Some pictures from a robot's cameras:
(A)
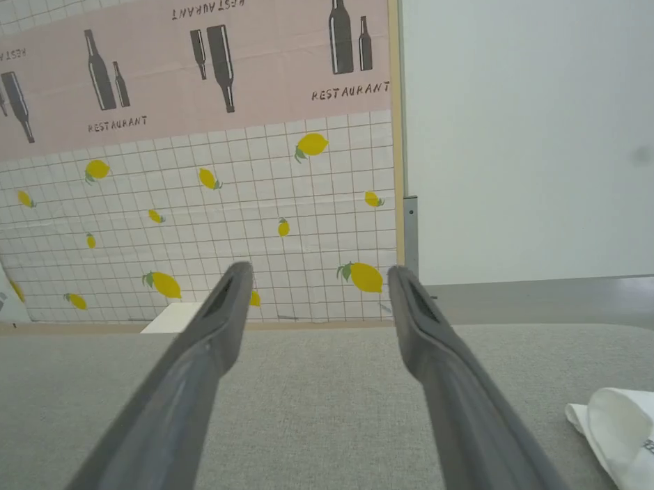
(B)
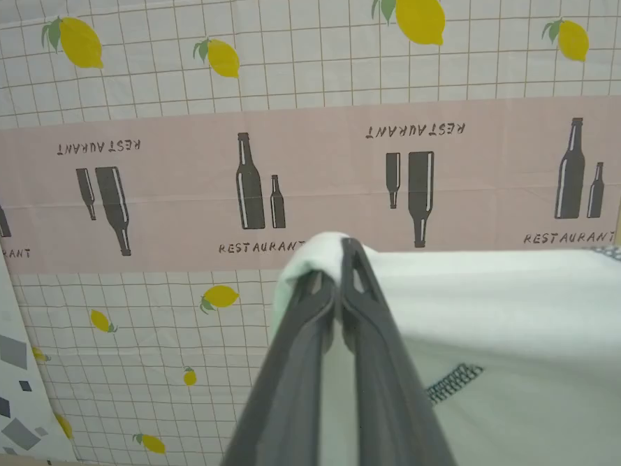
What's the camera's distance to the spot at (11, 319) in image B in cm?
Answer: Close to 80.7cm.
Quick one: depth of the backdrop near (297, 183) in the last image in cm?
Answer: Estimated at 65.8cm.
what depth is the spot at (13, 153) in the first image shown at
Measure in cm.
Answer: Close to 91.3cm.
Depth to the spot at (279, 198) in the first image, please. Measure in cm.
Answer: Around 87.6cm.
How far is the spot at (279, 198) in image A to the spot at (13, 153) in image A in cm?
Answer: Looks like 79.8cm.
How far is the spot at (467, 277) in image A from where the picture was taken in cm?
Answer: Roughly 109.7cm.
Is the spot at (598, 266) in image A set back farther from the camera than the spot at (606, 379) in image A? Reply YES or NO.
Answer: YES
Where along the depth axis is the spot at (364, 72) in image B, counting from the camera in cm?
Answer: That's 59.3cm.
